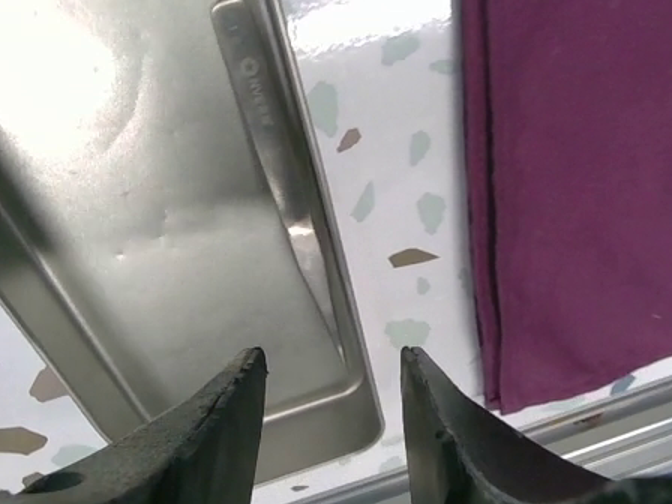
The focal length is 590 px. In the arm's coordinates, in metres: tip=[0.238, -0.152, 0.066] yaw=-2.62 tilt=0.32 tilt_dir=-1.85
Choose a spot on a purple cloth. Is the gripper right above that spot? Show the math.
Purple cloth: pixel (651, 30)
Where the gripper would land: (300, 234)
Offset right in the image ≈ 0.111 m
Offset up in the image ≈ 0.059 m
Image right, in the arm's axes = (cos(yaw), sin(yaw)) = (cos(-2.62), sin(-2.62)) = (-0.867, -0.498)
Image up, in the arm's axes = (-sin(yaw), cos(yaw)) = (0.498, -0.867)
Move = offset right * image right + offset up * image up = 0.111 * (-0.867, -0.498) + 0.059 * (0.498, -0.867) = (-0.067, -0.106) m
Target = tip + move = (0.238, -0.152) + (-0.067, -0.106) = (0.171, -0.258) m
Distance to move = sqrt((-0.067)^2 + (-0.106)^2) = 0.125 m
Lined up (within 0.02 m)? 0.125 >= 0.02, so no
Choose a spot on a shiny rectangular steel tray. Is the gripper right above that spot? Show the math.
Shiny rectangular steel tray: pixel (141, 215)
Where the gripper would land: (300, 234)
Offset right in the image ≈ -0.048 m
Offset up in the image ≈ 0.014 m
Image right, in the arm's axes = (cos(yaw), sin(yaw)) = (cos(-2.62), sin(-2.62)) = (-0.867, -0.498)
Image up, in the arm's axes = (-sin(yaw), cos(yaw)) = (0.498, -0.867)
Move = offset right * image right + offset up * image up = -0.048 * (-0.867, -0.498) + 0.014 * (0.498, -0.867) = (0.049, 0.012) m
Target = tip + move = (0.238, -0.152) + (0.049, 0.012) = (0.287, -0.140) m
Distance to move = sqrt(0.049^2 + 0.012^2) = 0.050 m
Lined up (within 0.02 m)? 0.050 >= 0.02, so no
